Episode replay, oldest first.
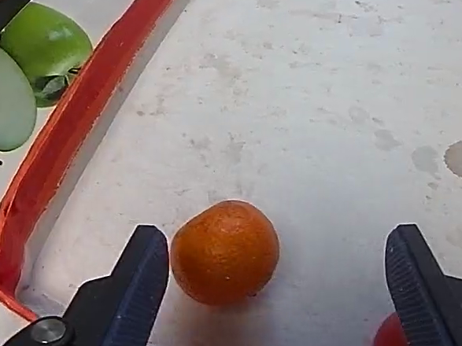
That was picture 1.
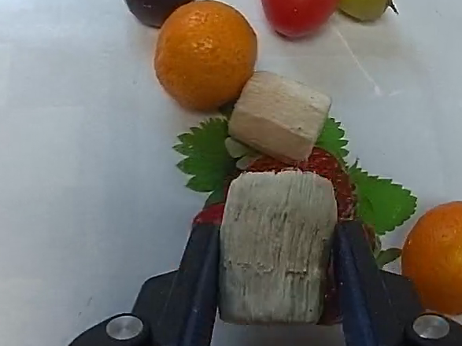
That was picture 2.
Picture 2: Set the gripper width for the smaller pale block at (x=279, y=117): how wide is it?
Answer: Around 1.0 inches, I'd say.
